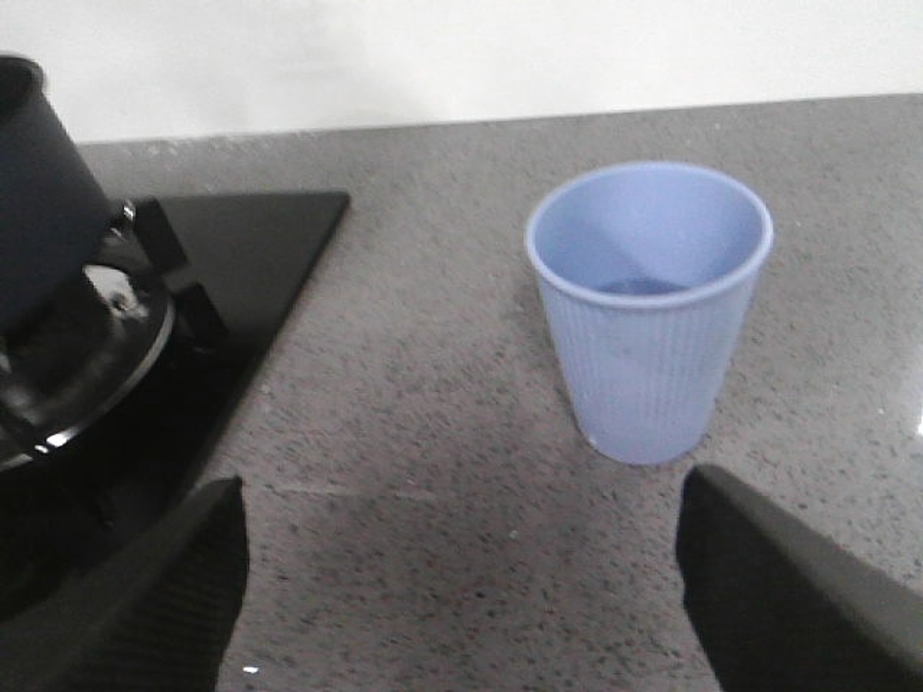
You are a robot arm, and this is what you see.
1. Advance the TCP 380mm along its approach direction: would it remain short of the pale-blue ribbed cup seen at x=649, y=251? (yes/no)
No.
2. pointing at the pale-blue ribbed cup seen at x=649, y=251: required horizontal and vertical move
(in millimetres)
The move is 76mm to the right and 0mm up.
